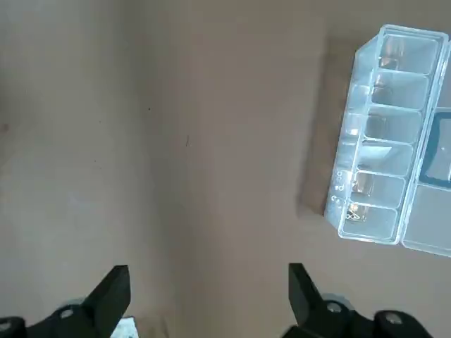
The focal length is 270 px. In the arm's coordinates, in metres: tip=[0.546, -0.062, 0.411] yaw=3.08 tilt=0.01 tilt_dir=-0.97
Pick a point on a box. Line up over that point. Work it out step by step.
Box: at (378, 176)
Where the gripper would land: (224, 175)
Offset right in the picture ≈ 0.284 m
Offset up in the picture ≈ 0.003 m
Picture right, in the arm's axes = (cos(yaw), sin(yaw)) = (cos(3.08), sin(3.08)) = (-0.998, 0.062)
Picture up, in the arm's axes = (-sin(yaw), cos(yaw)) = (-0.062, -0.998)
Move = offset right · picture right + offset up · picture up = 0.284 · (-0.998, 0.062) + 0.003 · (-0.062, -0.998) = (-0.284, 0.015) m
Goal = tip + move = (0.546, -0.062) + (-0.284, 0.015) = (0.262, -0.047) m
Length of the move = √((-0.284)² + 0.015²) = 0.284 m
Lined up to begin with (within 0.02 m)? 0.284 ≥ 0.02, so no
